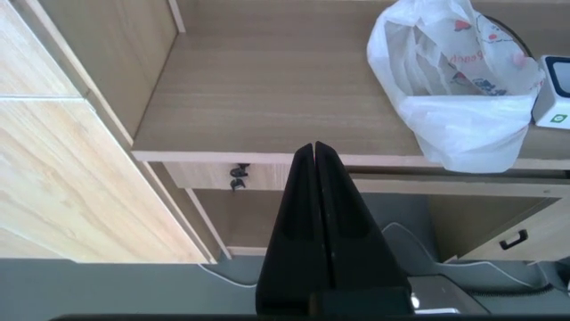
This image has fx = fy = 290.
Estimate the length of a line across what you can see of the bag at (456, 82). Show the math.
True size ≈ 23.0 cm
Edges: (401, 118), (519, 42)
Apparent size = sqrt((519 - 401)^2 + (118 - 42)^2) = 140 px
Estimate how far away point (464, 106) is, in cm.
39.8
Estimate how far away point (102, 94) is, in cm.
39.8
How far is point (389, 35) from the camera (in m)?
0.586
